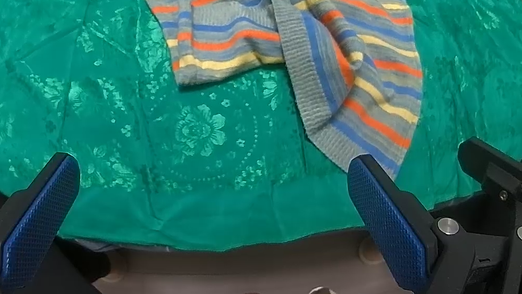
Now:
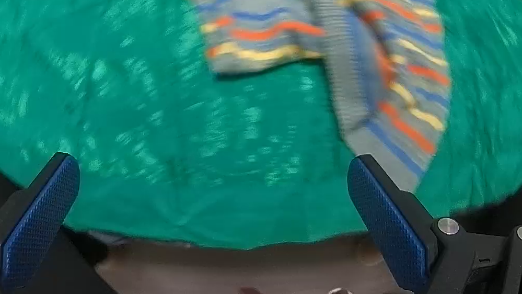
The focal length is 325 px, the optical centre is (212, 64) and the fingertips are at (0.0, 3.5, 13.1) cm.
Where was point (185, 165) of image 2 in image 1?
[156, 173]
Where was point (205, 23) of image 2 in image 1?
[169, 39]
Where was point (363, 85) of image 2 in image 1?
[323, 85]
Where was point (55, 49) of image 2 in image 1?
[36, 73]
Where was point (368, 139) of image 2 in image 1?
[336, 138]
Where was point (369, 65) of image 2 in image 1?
[328, 65]
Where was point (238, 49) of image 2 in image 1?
[199, 61]
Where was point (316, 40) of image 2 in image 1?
[275, 45]
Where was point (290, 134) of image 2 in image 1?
[256, 137]
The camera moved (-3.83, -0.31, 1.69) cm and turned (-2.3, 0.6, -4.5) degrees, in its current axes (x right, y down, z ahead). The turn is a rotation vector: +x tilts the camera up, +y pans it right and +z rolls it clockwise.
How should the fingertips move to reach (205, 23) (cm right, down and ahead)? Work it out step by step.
In image 1: (169, 39)
Lens distortion: small
Without the rotation = (169, 39) rotated by (2.3, -0.6, 4.5) degrees = (168, 22)
Disparity in x = 168 − 205 = -37 px
Pixels from centre = 168 − 212 = -44 px
Depth = (focal length × move right − pixels from centre × move ahead) / disparity = (325 × (-3.83) − (-44) × 1.69) / (-37) = (-1244.75 − (-74.36)) / (-37) = -1170.39 / (-37) = 31.6 cm
Right of the camera = (x − centre x) × depth / focal length = (205 − 212) × 31.6 / 325 = -0.7 cm
Down from the camera = (y − centre y) × depth / focal length = (23 − 64) × 31.6 / 325 = -4.0 cm
Offset = (right, down, depth) − fingertips = (-0.7, -4.0, 31.6) − (0.0, 3.5, 13.1) = (-0.7, -7.5, 18.5) cm
Between the fingers? no
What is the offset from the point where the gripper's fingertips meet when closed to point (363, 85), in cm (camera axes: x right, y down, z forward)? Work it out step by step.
In image 1: (323, 85)
Lens distortion: too large to triangulate
Estimated depth ≈ 27.2 cm
Right of the camera ≈ 13.8 cm
Down from the camera ≈ 1.9 cm
Offset = (right, down, depth) − fingertips = (13.8, 1.9, 27.2) − (0.0, 3.5, 13.1) = (13.8, -1.6, 14.1) cm
Between the fingers? no
